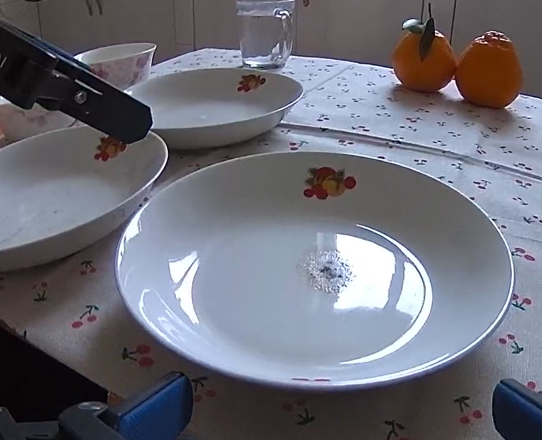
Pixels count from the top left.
For the dirty plate @ [317, 268] and the point at [169, 132], which is farther from the camera?
point at [169, 132]
Who's closer to the camera, the point at [134, 423] or the point at [485, 94]?
point at [134, 423]
Between the dirty plate @ [317, 268] and the point at [392, 86], how far is it in metres? Digits only.
0.393
